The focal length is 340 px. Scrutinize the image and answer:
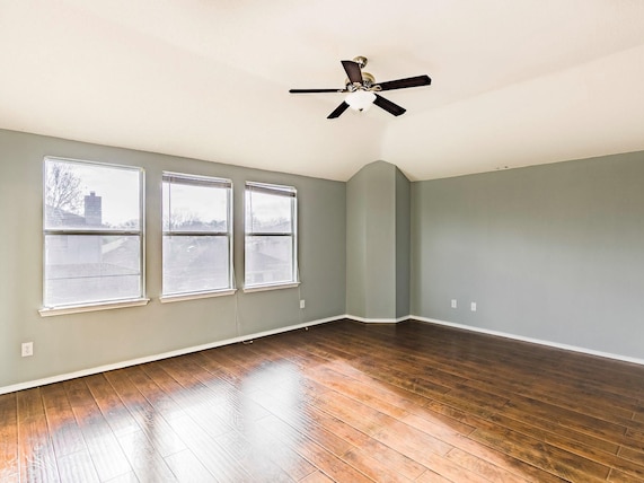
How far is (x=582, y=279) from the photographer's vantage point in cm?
398

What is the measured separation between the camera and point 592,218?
3.90m

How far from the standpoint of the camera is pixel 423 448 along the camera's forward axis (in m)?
2.18

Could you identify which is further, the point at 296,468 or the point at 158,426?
the point at 158,426

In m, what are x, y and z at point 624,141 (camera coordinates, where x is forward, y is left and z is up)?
(3.51, -3.22, 1.06)

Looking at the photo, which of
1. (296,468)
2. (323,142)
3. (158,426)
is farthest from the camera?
(323,142)

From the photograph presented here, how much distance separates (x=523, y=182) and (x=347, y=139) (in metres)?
2.42

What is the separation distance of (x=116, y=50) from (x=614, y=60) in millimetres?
3878

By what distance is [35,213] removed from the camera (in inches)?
126

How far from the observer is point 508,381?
10.4 ft

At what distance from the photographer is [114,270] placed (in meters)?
3.64

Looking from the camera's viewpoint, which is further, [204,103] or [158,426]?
[204,103]

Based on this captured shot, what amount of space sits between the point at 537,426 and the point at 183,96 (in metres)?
3.99

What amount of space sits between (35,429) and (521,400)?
12.2ft

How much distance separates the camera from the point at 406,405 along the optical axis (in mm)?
2739

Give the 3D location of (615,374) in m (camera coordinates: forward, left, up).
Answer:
(3.33, -2.96, -1.34)

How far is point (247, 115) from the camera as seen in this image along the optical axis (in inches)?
144

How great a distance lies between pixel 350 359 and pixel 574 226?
3156 mm

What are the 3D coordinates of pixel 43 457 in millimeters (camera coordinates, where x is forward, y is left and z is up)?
(2178, 1729, -1343)

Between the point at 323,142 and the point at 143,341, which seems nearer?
the point at 143,341

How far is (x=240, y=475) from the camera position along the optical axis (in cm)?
198

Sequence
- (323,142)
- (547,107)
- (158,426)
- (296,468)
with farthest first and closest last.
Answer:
(323,142), (547,107), (158,426), (296,468)

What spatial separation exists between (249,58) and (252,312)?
3.09m
